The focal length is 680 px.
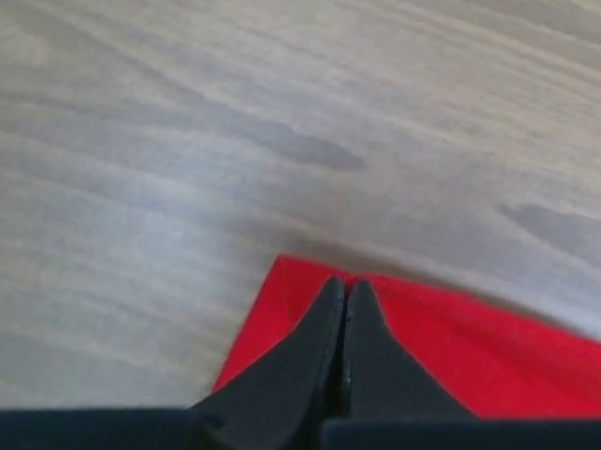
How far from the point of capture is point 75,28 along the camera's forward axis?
8.83 inches

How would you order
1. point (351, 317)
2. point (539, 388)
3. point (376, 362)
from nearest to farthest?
point (376, 362) < point (351, 317) < point (539, 388)

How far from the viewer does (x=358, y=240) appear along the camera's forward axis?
225 millimetres

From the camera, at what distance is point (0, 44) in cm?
22.4

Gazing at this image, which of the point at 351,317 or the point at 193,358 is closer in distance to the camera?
the point at 351,317

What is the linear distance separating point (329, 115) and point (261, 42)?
0.03 m

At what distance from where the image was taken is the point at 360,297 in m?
0.13

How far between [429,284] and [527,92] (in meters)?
0.07

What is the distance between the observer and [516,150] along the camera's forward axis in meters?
0.23

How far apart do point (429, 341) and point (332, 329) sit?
11.4 cm

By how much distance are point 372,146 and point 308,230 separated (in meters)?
0.04

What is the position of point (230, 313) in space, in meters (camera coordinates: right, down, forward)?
(-0.022, 0.028, 0.224)

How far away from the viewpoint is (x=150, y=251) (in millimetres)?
224

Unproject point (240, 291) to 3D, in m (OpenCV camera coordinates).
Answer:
(-0.019, 0.021, 0.224)

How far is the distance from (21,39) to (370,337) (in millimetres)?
172

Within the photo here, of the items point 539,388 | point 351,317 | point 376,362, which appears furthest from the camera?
point 539,388

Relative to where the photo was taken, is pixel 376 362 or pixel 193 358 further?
pixel 193 358

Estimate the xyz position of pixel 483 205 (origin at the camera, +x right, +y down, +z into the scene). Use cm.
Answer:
(6.2, -0.6, 22.6)

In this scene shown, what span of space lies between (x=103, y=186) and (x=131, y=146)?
1.5cm

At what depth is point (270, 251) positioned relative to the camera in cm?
22.5

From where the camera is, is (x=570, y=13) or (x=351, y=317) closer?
(x=351, y=317)

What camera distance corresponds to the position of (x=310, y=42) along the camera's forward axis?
0.741ft

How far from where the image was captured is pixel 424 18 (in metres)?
0.23
